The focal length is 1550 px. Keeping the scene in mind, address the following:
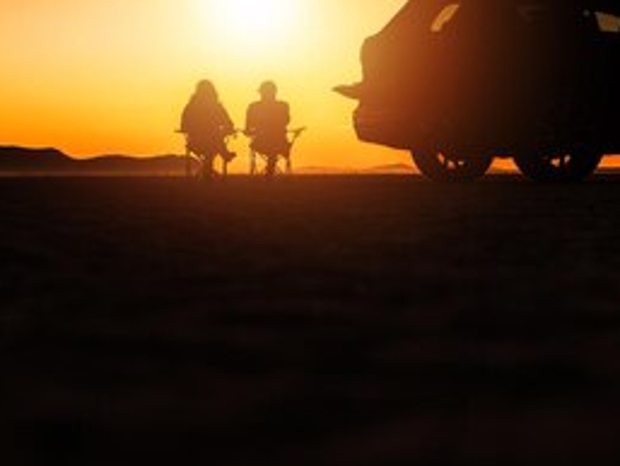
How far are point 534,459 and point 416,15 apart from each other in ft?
40.9

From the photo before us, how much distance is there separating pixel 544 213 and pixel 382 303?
5.27 meters

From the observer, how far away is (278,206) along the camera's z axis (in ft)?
41.6

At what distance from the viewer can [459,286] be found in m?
6.44

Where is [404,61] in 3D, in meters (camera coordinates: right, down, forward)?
(0.95, -1.72, 15.60)

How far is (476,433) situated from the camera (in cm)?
362

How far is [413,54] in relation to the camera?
610 inches

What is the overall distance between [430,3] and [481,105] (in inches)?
46.8

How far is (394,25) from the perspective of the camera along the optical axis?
1577 centimetres

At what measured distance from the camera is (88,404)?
398 cm

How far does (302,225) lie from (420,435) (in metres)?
6.56

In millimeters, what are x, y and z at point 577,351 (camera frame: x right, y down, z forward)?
(815, 359, 4771)

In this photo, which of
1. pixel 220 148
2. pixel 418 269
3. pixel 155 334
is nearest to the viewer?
pixel 155 334

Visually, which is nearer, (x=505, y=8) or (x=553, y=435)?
(x=553, y=435)

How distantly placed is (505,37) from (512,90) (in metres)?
0.51

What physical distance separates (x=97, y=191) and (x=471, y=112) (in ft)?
12.9

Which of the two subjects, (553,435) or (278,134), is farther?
(278,134)

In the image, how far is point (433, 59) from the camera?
1524 cm

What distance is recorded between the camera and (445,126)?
15.4m

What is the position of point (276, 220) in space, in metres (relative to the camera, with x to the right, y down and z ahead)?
(-0.23, -0.08, 10.67)

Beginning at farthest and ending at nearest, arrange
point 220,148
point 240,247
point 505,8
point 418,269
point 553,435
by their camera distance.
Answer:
point 220,148, point 505,8, point 240,247, point 418,269, point 553,435

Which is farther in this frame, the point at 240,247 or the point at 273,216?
the point at 273,216

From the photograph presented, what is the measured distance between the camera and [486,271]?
701 centimetres
